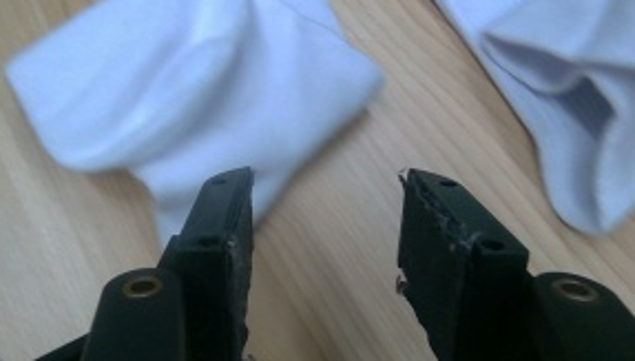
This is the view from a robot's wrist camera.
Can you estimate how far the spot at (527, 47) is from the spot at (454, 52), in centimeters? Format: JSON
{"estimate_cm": 2.5}
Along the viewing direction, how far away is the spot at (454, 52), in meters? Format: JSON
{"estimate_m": 0.188}
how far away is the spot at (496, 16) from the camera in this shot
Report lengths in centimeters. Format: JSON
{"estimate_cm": 19.3}
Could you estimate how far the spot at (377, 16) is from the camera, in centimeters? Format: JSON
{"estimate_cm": 19.0}
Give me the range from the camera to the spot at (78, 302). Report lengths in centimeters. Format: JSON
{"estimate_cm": 13.8}
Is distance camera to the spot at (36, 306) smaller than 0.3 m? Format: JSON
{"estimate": true}
